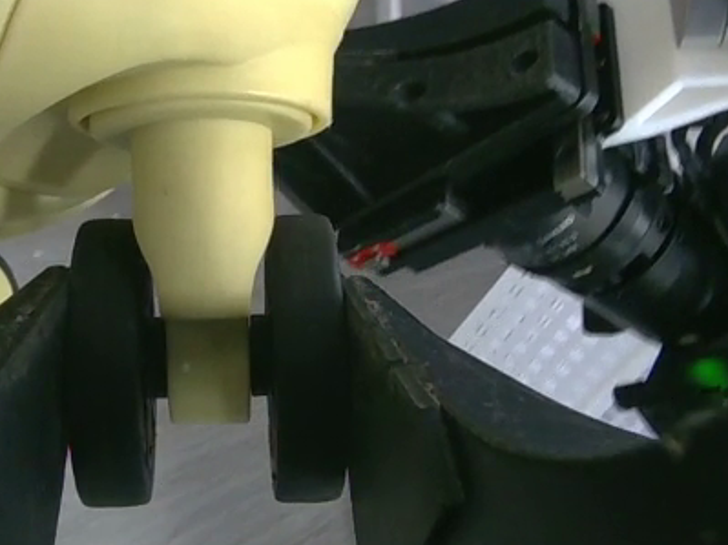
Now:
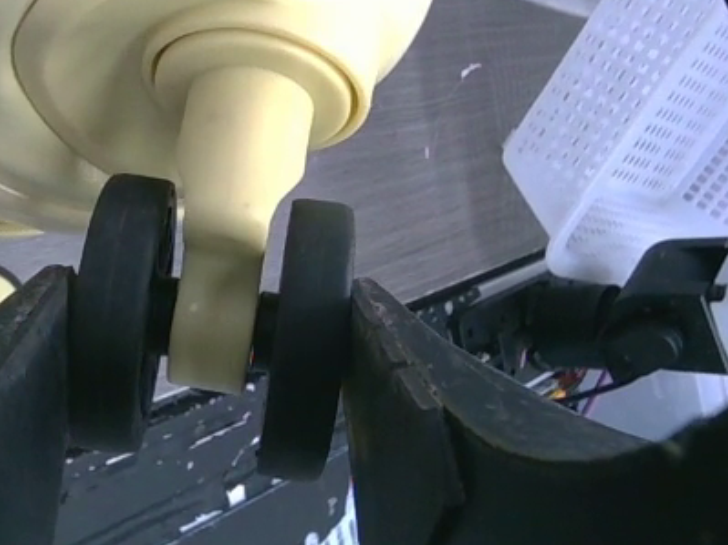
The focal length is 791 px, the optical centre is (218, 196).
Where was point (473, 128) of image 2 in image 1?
hidden
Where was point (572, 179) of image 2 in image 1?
hidden
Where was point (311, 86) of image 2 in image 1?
moved
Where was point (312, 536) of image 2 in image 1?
out of view
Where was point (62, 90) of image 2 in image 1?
moved
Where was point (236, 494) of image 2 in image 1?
out of view
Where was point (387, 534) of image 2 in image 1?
on the gripper
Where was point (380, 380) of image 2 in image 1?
on the gripper
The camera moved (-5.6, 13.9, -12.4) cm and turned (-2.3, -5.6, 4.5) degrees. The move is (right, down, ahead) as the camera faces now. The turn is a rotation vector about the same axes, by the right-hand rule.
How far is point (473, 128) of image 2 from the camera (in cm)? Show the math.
Match in image 1: hidden, so can't triangulate
Estimated depth: about 59.9 cm
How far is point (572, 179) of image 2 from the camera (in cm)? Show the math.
Match in image 1: hidden, so can't triangulate
Estimated depth: about 54.2 cm
